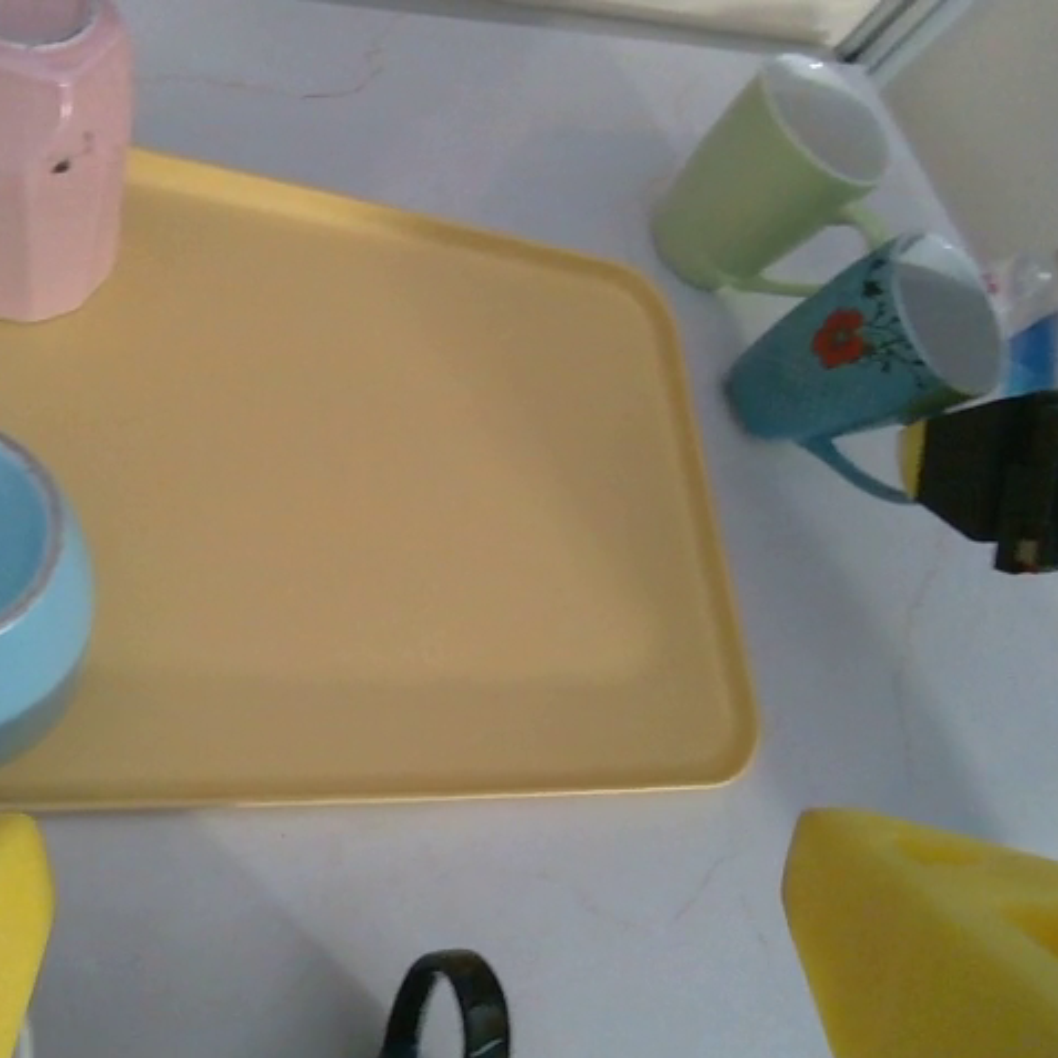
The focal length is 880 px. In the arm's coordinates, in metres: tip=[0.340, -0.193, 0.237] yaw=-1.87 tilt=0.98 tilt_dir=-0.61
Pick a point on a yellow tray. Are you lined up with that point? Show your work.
Yellow tray: pixel (358, 489)
Spot straight below the gripper: (135, 926)
Offset right in the image ≈ 0.067 m
Offset up in the image ≈ 0.165 m
Image right, in the arm's axes = (cos(yaw), sin(yaw)) = (cos(-1.87), sin(-1.87)) = (-0.295, -0.956)
Image up, in the arm's axes = (-sin(yaw), cos(yaw)) = (0.956, -0.295)
Move = offset right * image right + offset up * image up = 0.067 * (-0.295, -0.956) + 0.165 * (0.956, -0.295) = (0.138, -0.113) m
Target = tip + move = (0.340, -0.193) + (0.138, -0.113) = (0.478, -0.306) m
Distance to move = sqrt(0.138^2 + (-0.113)^2) = 0.178 m
Lined up (within 0.02 m)? 0.178 >= 0.02, so no
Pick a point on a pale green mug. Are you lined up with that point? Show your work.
Pale green mug: pixel (768, 189)
Spot straight below the gripper: (135, 926)
Offset right in the image ≈ 0.252 m
Offset up in the image ≈ 0.333 m
Image right, in the arm's axes = (cos(yaw), sin(yaw)) = (cos(-1.87), sin(-1.87)) = (-0.295, -0.956)
Image up, in the arm's axes = (-sin(yaw), cos(yaw)) = (0.956, -0.295)
Move = offset right * image right + offset up * image up = 0.252 * (-0.295, -0.956) + 0.333 * (0.956, -0.295) = (0.244, -0.339) m
Target = tip + move = (0.340, -0.193) + (0.244, -0.339) = (0.584, -0.532) m
Distance to move = sqrt(0.244^2 + (-0.339)^2) = 0.418 m
Lined up (within 0.02 m)? 0.418 >= 0.02, so no
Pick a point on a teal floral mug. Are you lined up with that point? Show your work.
Teal floral mug: pixel (857, 333)
Spot straight below the gripper: (135, 926)
Offset right in the image ≈ 0.271 m
Offset up in the image ≈ 0.242 m
Image right, in the arm's axes = (cos(yaw), sin(yaw)) = (cos(-1.87), sin(-1.87)) = (-0.295, -0.956)
Image up, in the arm's axes = (-sin(yaw), cos(yaw)) = (0.956, -0.295)
Move = offset right * image right + offset up * image up = 0.271 * (-0.295, -0.956) + 0.242 * (0.956, -0.295) = (0.151, -0.330) m
Target = tip + move = (0.340, -0.193) + (0.151, -0.330) = (0.491, -0.523) m
Distance to move = sqrt(0.151^2 + (-0.330)^2) = 0.363 m
Lined up (within 0.02 m)? 0.363 >= 0.02, so no
